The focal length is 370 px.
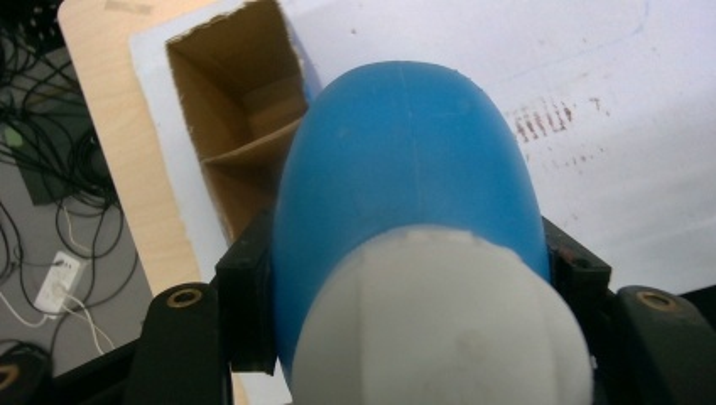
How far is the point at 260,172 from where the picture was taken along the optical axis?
15.82 inches

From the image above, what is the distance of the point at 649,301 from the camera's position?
0.246 feet

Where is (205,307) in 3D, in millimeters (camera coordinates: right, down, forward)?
(-31, 21, 75)

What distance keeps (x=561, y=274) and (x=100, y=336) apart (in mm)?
1524

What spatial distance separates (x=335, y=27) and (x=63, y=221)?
126.3 cm

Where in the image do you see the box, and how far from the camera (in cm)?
(245, 127), 42.6 cm

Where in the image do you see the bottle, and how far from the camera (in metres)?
(406, 184), 0.072 metres

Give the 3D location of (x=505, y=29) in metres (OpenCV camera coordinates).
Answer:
(0.171, -0.202, 0.423)

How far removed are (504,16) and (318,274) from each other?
454 millimetres

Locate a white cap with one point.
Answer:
[439, 329]

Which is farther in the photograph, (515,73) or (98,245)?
(98,245)

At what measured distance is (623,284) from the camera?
0.426m

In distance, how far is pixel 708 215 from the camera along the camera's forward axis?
416 millimetres

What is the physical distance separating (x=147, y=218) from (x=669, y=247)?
64.7cm

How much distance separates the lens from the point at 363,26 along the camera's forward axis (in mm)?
436

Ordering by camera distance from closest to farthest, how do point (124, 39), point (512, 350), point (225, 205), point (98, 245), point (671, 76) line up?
point (512, 350) → point (225, 205) → point (671, 76) → point (124, 39) → point (98, 245)

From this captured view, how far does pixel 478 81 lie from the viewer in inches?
16.85

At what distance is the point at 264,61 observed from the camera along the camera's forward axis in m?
0.382

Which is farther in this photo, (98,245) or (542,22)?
(98,245)

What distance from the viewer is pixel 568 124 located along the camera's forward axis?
1.384 feet
